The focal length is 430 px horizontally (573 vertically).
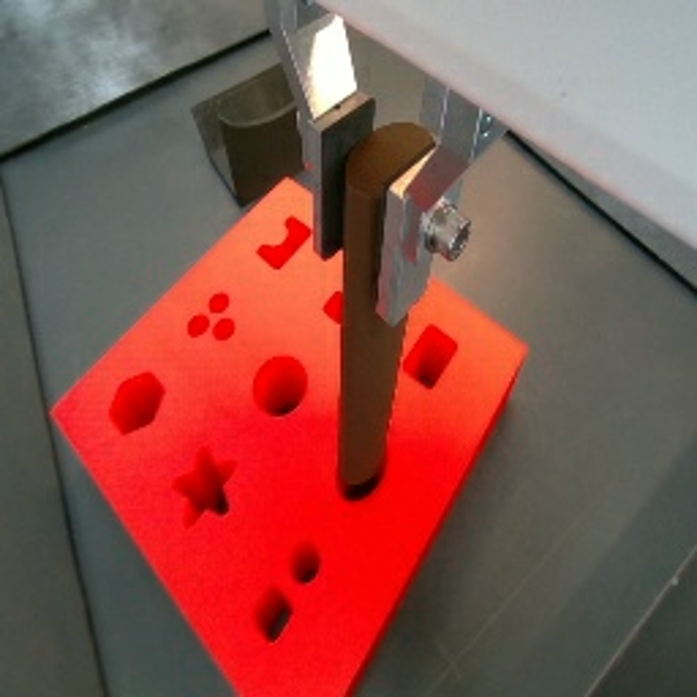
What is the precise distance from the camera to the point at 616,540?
0.907 ft

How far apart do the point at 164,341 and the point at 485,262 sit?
27.8cm

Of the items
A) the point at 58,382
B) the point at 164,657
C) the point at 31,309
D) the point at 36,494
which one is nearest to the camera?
the point at 164,657

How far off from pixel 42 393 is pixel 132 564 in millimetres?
147

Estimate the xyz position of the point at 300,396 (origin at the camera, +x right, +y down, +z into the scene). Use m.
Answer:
(-0.028, 0.024, 0.308)

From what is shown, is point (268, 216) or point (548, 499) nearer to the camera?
point (548, 499)

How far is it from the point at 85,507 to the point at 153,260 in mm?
185

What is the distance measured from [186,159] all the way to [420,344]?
13.15 inches

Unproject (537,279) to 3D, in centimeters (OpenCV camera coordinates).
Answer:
(17.5, -4.8, 37.7)

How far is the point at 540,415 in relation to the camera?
31.9 centimetres

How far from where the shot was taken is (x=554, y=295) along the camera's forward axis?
0.369m

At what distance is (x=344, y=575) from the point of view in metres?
0.228

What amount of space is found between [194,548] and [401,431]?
13.1cm

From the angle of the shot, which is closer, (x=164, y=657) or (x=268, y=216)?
(x=164, y=657)

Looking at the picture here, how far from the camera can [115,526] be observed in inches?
11.61

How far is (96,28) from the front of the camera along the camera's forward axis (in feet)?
1.691

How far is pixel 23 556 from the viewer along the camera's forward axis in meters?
0.261

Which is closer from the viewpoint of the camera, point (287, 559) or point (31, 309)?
point (287, 559)

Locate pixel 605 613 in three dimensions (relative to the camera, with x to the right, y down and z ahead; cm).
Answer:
(16.2, 12.0, 25.8)

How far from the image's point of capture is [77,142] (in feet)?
1.660

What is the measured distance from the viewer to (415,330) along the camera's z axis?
0.975ft

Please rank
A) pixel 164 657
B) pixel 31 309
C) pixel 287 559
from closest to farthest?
pixel 287 559
pixel 164 657
pixel 31 309

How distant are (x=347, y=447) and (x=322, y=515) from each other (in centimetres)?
4.3
